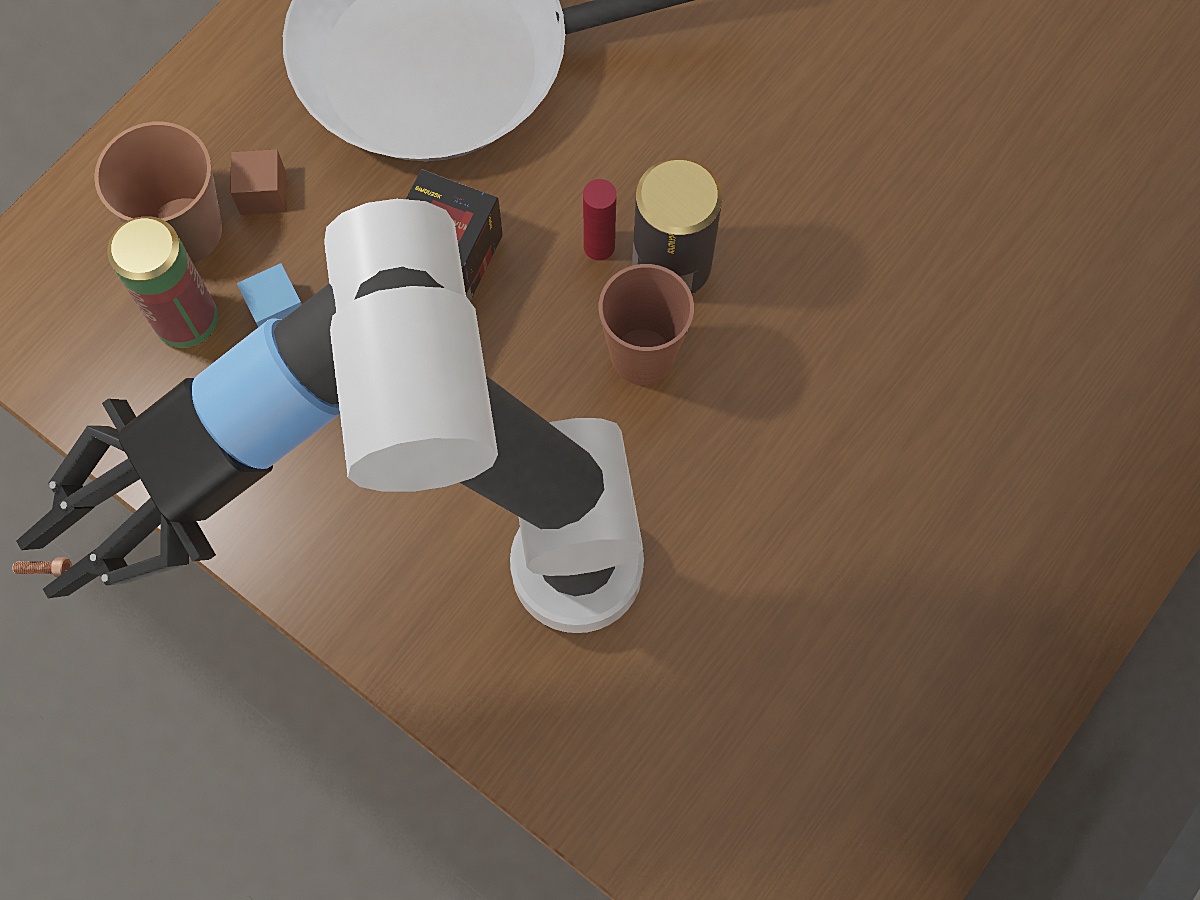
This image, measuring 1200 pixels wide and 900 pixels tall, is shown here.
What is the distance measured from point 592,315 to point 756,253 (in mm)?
149

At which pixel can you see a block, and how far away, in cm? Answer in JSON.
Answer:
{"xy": [258, 182], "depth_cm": 126.1}

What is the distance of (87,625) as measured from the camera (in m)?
1.815

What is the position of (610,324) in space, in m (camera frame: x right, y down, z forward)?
(0.008, -0.099, 1.210)

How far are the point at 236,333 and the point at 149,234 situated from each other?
0.141m

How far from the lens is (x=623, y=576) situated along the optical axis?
115.4 centimetres

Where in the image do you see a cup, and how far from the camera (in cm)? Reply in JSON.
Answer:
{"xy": [162, 182], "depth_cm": 127.1}

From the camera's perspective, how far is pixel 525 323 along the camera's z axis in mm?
1262

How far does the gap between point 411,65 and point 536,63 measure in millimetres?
109

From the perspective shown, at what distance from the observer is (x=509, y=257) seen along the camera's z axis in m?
1.282

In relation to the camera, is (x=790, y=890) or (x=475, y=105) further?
(x=475, y=105)

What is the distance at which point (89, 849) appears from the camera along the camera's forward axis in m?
1.729

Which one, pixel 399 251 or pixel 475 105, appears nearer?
pixel 399 251

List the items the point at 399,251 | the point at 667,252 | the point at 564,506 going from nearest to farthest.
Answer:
the point at 399,251 < the point at 564,506 < the point at 667,252

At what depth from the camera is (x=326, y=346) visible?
34.60 inches

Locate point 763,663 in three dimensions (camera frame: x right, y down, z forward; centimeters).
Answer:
(12.5, 16.3, 116.8)

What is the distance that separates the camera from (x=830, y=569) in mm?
1193

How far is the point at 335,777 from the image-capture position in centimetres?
175.7

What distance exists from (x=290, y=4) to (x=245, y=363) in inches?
21.26
